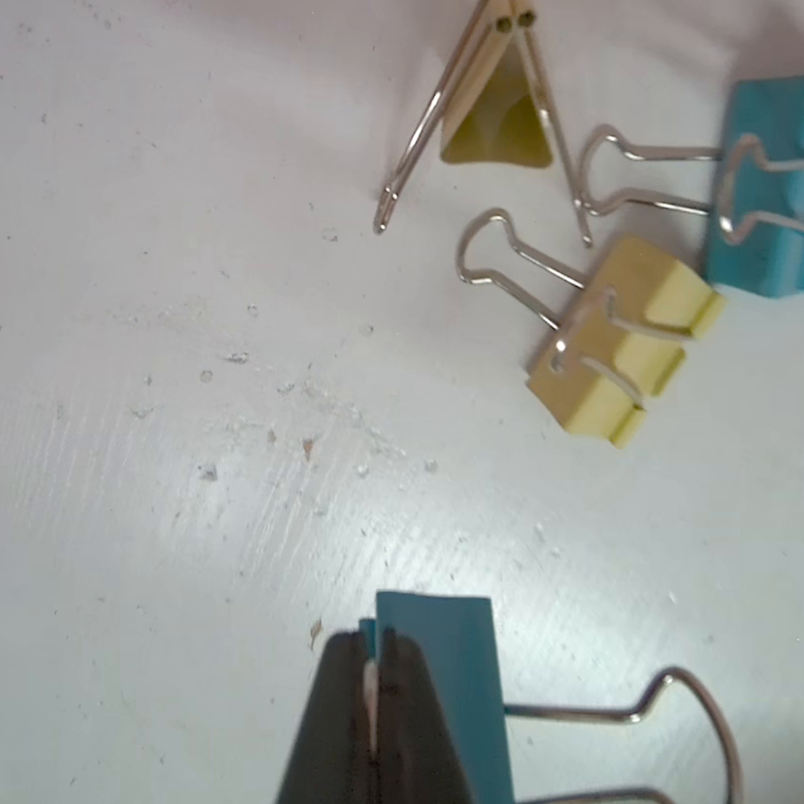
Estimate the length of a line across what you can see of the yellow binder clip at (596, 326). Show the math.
Actual span ≈ 7.2 cm
Edges: (464, 232), (670, 379)
Span in pixels = √((670 − 464)² + (379 − 232)²) = 253 px
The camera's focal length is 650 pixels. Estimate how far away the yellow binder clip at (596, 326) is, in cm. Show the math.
Depth = focal length × actual span / span in pixels = 650 × 7.2 / 253 = 18.5 cm
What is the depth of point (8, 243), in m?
0.21
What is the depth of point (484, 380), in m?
0.20
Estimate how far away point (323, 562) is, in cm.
21.9
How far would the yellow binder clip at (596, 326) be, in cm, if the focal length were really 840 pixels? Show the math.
Depth = focal length × actual span / span in pixels = 840 × 7.2 / 253 = 23.9 cm
